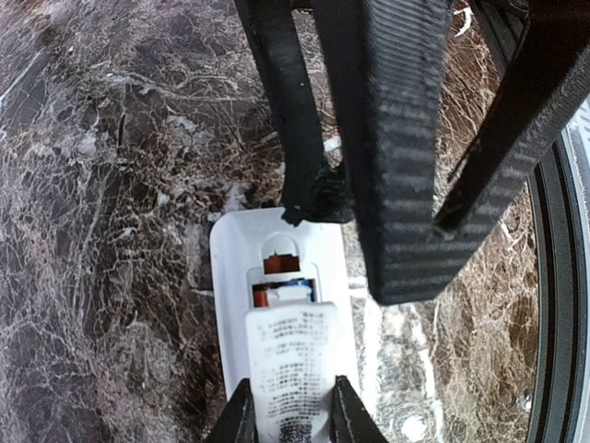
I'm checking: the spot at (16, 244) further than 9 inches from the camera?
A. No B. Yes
A
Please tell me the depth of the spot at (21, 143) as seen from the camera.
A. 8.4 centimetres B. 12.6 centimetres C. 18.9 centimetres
B
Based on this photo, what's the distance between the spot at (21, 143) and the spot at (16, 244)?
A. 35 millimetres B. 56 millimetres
B
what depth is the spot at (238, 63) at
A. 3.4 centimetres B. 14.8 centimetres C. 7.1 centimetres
B
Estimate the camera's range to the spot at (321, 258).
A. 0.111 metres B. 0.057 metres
A
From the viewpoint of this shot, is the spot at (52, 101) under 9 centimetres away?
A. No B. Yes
A
